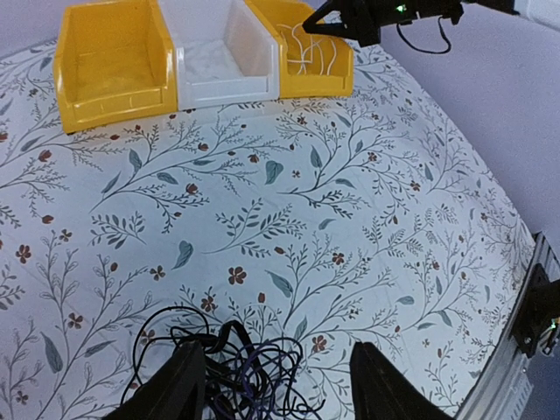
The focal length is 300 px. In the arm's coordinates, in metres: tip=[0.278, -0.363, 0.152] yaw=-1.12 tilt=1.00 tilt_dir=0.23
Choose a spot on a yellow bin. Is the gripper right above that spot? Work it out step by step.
Yellow bin: at (114, 70)
Where the gripper would land: (218, 357)
Gap right in the image ≈ -0.171 m
Gap up in the image ≈ 0.303 m
Image right, in the arm's axes = (cos(yaw), sin(yaw)) = (cos(-1.12), sin(-1.12)) = (0.436, -0.900)
Image up, in the arm's axes = (-sin(yaw), cos(yaw)) = (0.900, 0.436)
Move = gap right · image right + gap up · image up = -0.171 · (0.436, -0.900) + 0.303 · (0.900, 0.436) = (0.198, 0.286) m
Goal = tip + move = (0.278, -0.363) + (0.198, 0.286) = (0.476, -0.077) m
Distance to move = √(0.198² + 0.286²) = 0.348 m
Lined up (within 0.02 m)? 0.348 ≥ 0.02, so no
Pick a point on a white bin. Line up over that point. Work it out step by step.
White bin: at (226, 52)
Where the gripper would land: (218, 357)
Gap right in the image ≈ -0.033 m, after correcting for the viewing angle (in raw pixels, the point is right of the landing spot)
Gap up in the image ≈ 0.387 m
Image right, in the arm's axes = (cos(yaw), sin(yaw)) = (cos(-1.12), sin(-1.12)) = (0.436, -0.900)
Image up, in the arm's axes = (-sin(yaw), cos(yaw)) = (0.900, 0.436)
Move = gap right · image right + gap up · image up = -0.033 · (0.436, -0.900) + 0.387 · (0.900, 0.436) = (0.334, 0.198) m
Goal = tip + move = (0.278, -0.363) + (0.334, 0.198) = (0.612, -0.165) m
Distance to move = √(0.334² + 0.198²) = 0.388 m
Lined up already (within 0.02 m)? 0.388 ≥ 0.02, so no
